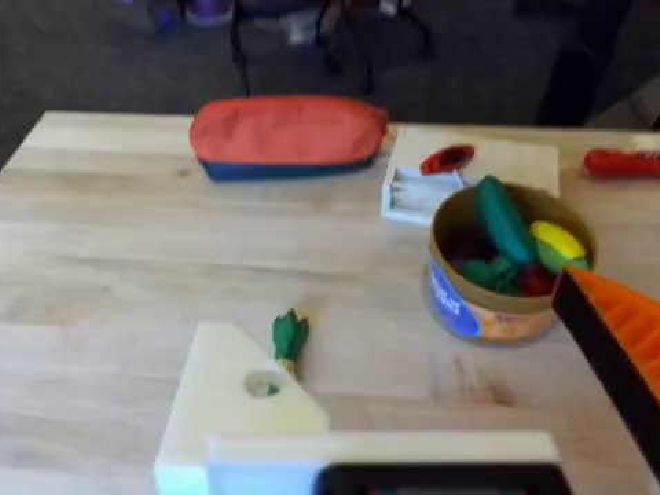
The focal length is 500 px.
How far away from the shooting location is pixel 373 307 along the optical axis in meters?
0.51

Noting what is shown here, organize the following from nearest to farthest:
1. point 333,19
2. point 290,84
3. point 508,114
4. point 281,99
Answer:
point 281,99 → point 508,114 → point 290,84 → point 333,19

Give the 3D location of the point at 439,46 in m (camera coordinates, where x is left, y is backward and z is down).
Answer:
(-0.551, -2.540, -1.016)

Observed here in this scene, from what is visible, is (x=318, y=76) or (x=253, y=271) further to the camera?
(x=318, y=76)

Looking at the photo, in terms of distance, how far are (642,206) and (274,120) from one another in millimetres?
444

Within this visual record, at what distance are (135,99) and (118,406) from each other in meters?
2.21

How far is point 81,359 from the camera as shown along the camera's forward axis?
482 millimetres

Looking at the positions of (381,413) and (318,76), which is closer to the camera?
(381,413)

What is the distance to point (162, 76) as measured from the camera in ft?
8.16

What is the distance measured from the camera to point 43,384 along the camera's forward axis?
18.38 inches

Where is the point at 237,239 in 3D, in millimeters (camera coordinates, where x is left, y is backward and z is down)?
(107, -575, -9)

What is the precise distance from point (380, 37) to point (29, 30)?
1983mm

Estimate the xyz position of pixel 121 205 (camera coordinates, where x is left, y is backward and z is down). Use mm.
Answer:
(256, -616, -52)

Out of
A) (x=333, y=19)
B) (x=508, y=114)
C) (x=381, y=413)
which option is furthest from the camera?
(x=333, y=19)

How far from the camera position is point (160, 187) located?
0.64 m

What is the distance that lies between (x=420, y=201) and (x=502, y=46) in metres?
2.29

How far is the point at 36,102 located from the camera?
7.758 feet

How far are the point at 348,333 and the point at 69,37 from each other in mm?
2975

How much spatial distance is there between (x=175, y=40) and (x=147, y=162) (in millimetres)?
2357

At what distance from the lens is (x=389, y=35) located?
8.614ft

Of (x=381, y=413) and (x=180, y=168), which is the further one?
(x=180, y=168)

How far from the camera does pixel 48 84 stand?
2469 mm

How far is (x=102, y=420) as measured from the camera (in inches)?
17.48
